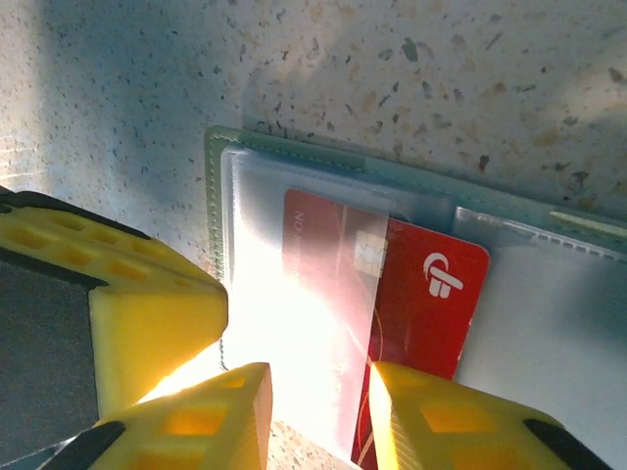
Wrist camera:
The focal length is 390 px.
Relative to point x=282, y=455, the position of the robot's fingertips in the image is higher.
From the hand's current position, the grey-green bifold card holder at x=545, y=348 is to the right.
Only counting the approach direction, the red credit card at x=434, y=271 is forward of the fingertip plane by 0.6 centimetres.
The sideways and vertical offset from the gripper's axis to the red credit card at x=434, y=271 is 2.6 centimetres to the right and 2.7 centimetres up.
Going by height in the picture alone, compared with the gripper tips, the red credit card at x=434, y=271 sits higher.
